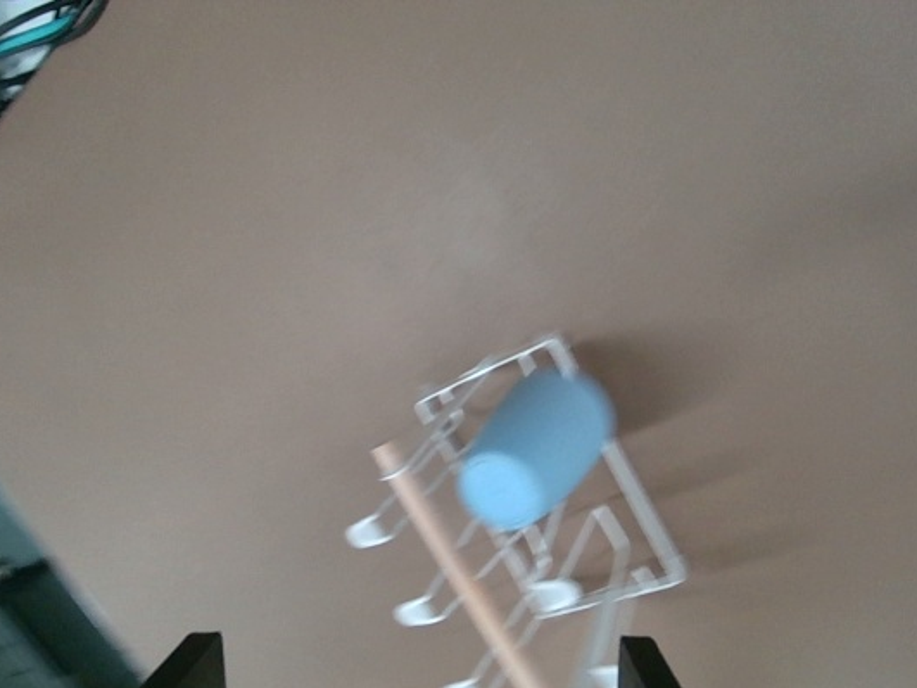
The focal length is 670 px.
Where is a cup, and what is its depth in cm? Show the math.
Position in the image: (536, 453)
Opposite edges: (491, 417), (579, 483)
Size in the image = √((579 − 491)² + (483 − 417)²) = 110 px
True size ≈ 6.7 cm
Depth = focal length × true size ÷ size in the image = 670 × 6.7 ÷ 110 = 40.8 cm
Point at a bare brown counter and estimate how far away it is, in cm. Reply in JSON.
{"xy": [252, 260], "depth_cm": 57.6}
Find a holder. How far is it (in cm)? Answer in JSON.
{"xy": [510, 545], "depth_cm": 59.9}
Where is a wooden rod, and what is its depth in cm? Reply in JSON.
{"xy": [475, 602], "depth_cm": 40.9}
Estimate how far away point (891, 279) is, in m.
0.416
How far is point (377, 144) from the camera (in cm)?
49.6
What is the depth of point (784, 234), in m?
0.427
